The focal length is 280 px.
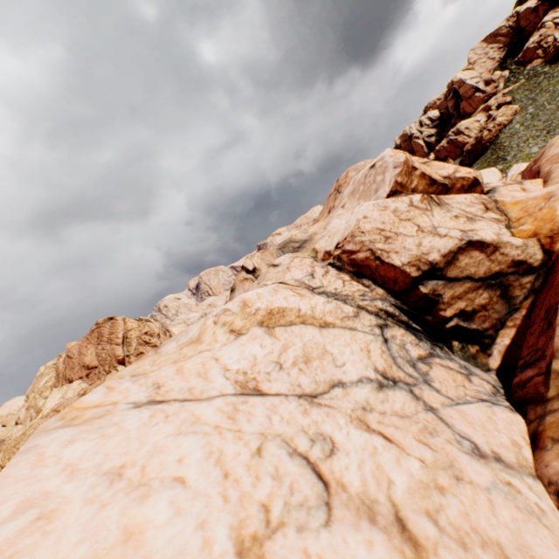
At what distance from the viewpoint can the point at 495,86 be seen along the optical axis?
60.6 m

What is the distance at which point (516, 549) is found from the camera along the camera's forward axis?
4656 millimetres

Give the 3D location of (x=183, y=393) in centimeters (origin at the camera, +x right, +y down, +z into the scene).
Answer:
(-241, 287, 704)

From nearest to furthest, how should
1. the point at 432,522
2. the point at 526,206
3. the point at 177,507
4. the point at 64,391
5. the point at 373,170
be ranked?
the point at 177,507, the point at 432,522, the point at 526,206, the point at 373,170, the point at 64,391

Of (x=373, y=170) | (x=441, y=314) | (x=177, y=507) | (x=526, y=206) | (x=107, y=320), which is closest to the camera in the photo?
(x=177, y=507)

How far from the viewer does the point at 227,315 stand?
10.1 metres

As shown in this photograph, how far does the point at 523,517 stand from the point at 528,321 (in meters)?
8.29

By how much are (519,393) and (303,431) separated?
729cm

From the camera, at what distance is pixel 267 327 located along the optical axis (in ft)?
32.9

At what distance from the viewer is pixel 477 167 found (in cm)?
5331

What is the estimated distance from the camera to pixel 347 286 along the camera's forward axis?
13.1 meters

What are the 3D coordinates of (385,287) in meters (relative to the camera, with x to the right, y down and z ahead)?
(4.96, 0.39, 13.05)

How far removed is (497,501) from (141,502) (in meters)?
6.61

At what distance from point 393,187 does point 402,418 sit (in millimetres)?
12846

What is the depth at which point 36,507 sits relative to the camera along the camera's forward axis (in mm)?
4035

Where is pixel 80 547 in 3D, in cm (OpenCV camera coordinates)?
(-248, 334, 349)

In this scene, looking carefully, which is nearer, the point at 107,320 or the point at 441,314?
the point at 441,314

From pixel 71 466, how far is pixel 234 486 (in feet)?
9.15

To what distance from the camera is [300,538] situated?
166 inches

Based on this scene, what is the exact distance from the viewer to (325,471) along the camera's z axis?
549 cm

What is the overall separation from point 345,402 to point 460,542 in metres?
3.51

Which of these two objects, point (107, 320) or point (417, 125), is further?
point (417, 125)

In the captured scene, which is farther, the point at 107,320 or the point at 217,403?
the point at 107,320
